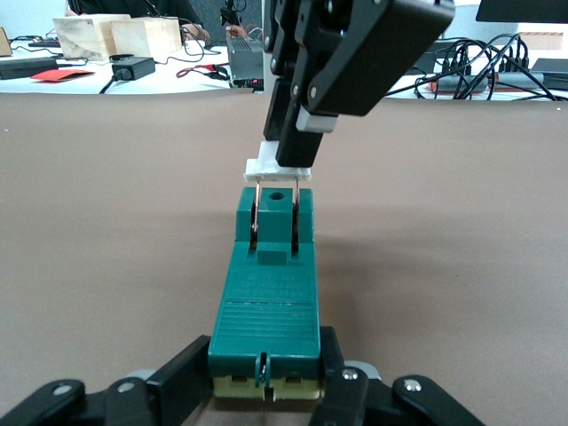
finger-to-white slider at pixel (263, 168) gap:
4 inches
